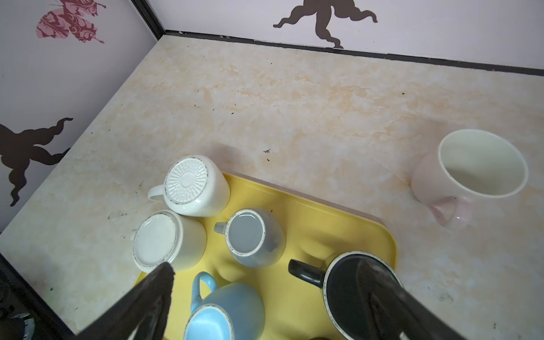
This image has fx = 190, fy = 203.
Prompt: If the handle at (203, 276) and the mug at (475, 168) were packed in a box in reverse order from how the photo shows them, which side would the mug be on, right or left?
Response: left

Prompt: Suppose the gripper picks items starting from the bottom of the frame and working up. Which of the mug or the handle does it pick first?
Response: the handle

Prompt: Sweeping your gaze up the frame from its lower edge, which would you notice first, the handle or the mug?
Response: the handle

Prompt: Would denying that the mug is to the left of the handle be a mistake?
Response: no

